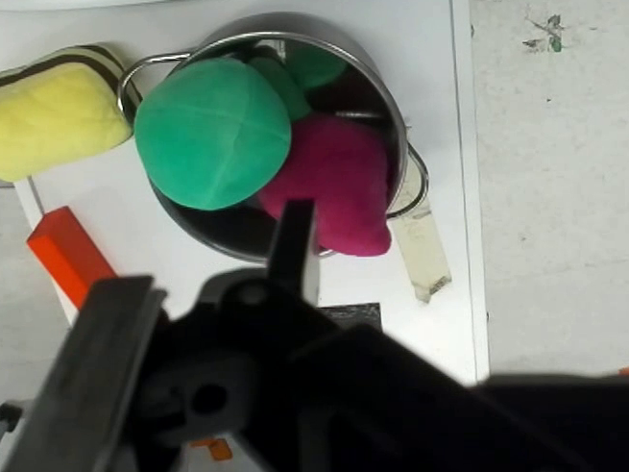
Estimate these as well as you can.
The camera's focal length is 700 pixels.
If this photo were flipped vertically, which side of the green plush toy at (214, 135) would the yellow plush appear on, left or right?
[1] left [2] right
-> [1]
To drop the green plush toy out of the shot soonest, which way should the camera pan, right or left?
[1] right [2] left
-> [1]
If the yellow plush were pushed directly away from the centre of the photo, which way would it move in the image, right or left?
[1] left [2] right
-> [1]
